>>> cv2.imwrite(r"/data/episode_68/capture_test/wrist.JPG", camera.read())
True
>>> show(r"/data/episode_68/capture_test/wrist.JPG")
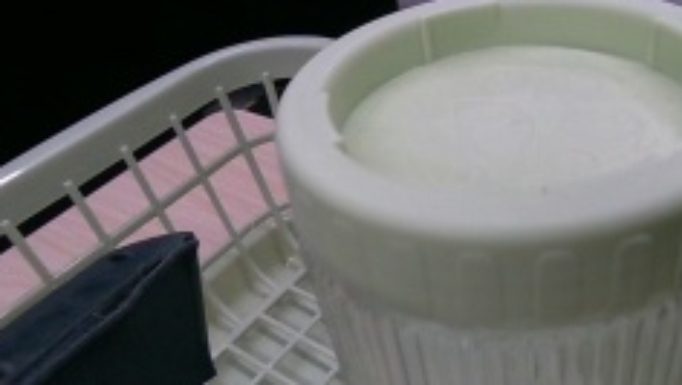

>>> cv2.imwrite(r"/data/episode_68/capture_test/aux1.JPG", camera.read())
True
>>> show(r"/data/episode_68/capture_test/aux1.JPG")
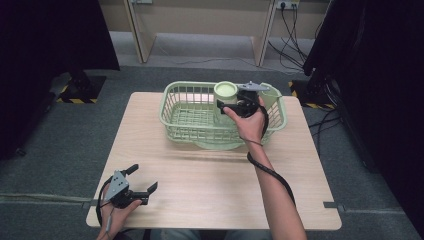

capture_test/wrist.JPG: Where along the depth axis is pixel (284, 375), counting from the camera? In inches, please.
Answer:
12.6
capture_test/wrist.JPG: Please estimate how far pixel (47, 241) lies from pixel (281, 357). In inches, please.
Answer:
9.4
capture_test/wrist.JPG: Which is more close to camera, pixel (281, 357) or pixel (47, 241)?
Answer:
pixel (281, 357)
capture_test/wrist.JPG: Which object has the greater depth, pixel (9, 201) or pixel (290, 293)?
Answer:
pixel (290, 293)
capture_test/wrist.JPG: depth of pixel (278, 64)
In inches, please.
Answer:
13.5
